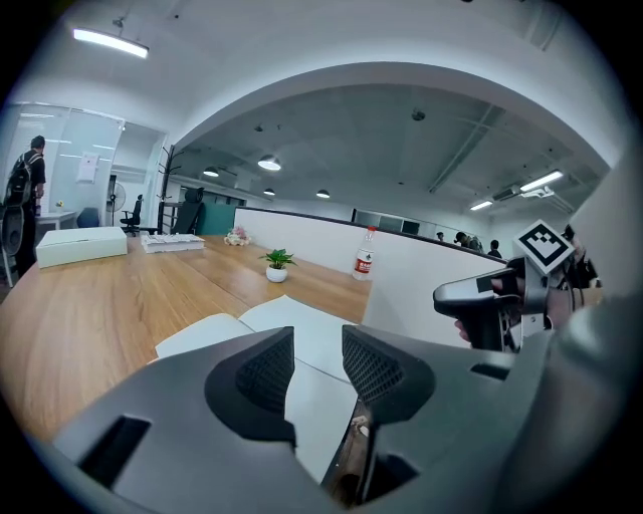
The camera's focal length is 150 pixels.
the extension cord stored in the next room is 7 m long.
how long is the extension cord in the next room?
7 m
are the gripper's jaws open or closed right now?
the gripper is open, with a gap between its two jaws.
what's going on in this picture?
a gripper is held over a wooden table in an office, with blank white pages, a small potted plant, a bottle and a white box on it, and a few people in the background.
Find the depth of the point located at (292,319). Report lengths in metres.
0.264
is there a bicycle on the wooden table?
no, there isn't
